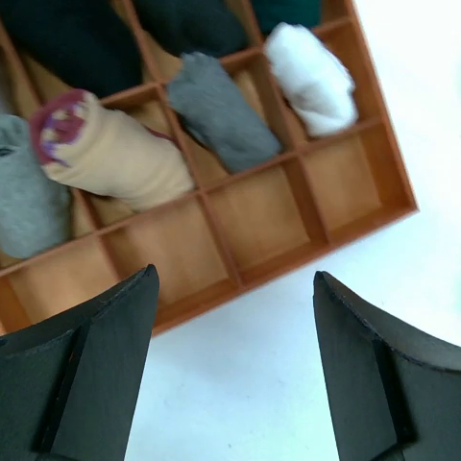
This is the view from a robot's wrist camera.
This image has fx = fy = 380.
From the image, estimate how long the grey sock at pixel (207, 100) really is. 0.090m
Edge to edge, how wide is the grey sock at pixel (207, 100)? 0.051m
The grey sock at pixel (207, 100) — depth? 0.262m
